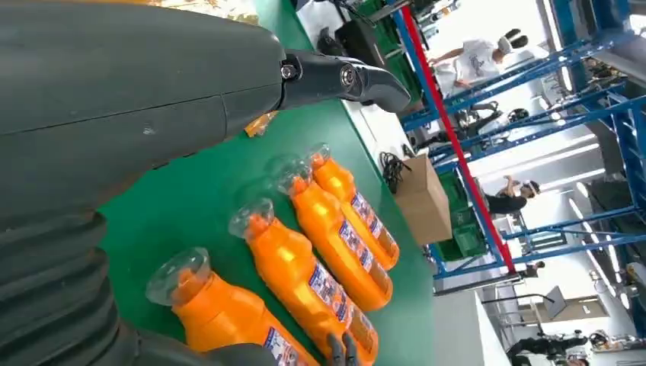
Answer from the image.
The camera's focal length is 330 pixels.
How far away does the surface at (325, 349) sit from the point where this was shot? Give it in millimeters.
415
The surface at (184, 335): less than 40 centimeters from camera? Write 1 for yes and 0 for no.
1
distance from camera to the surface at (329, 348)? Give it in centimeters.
40.7
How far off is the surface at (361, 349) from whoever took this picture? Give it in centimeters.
44.2
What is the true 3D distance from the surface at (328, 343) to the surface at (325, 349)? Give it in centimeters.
1.8
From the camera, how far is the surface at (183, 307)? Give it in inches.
10.5
